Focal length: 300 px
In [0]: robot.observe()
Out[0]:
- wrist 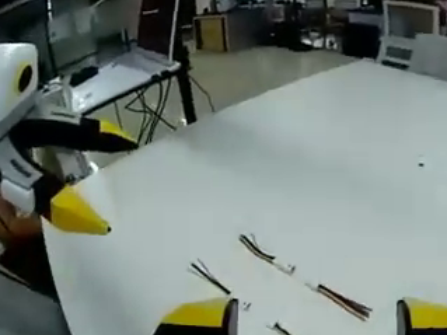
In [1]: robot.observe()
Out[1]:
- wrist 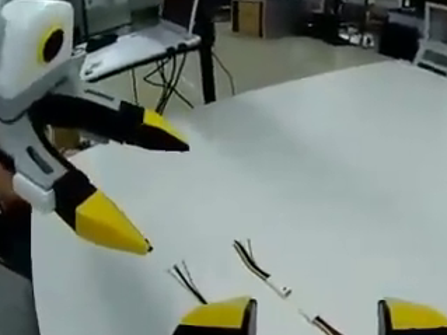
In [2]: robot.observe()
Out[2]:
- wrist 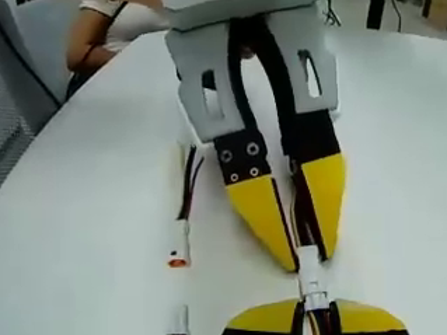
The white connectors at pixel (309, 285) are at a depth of 4.9 in.
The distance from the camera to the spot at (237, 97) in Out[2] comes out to 5.5 in.
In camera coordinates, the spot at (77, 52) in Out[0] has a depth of 182.1 in.
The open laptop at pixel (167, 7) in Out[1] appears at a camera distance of 28.2 in.
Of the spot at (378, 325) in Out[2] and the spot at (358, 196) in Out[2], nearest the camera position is the spot at (378, 325) in Out[2].
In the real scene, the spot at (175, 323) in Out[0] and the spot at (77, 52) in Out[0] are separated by 224.2 in, point to point.
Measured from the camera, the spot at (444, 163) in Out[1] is 15.5 in away.
